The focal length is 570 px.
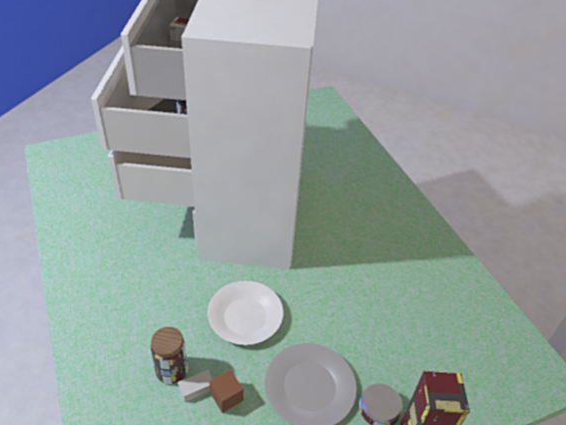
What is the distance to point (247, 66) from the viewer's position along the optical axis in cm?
103.8

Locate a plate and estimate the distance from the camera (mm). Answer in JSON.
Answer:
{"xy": [309, 386], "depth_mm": 1227}

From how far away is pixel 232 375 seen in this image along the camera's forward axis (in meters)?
1.18

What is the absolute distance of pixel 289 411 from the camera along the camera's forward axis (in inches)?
46.43

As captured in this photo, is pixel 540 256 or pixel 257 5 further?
pixel 540 256

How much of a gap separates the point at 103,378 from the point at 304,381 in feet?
1.41

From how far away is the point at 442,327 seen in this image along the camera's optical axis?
135.5 centimetres

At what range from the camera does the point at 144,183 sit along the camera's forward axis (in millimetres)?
1311

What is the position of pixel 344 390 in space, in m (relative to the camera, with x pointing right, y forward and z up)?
(0.130, 1.219, -0.376)

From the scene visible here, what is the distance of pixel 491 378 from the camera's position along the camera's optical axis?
4.168ft

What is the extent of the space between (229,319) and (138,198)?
1.181ft

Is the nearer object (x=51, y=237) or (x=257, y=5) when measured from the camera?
(x=257, y=5)

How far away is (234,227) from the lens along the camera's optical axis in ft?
4.45

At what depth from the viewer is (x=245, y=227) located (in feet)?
4.44

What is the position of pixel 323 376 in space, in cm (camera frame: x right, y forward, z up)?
(8.8, 124.5, -35.4)

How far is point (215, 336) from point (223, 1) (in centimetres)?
73.0

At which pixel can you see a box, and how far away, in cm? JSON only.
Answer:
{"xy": [433, 415], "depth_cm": 100.3}

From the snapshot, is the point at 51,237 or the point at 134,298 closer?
the point at 134,298

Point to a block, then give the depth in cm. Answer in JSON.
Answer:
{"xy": [226, 391], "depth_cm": 115.8}

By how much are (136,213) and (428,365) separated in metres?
0.85
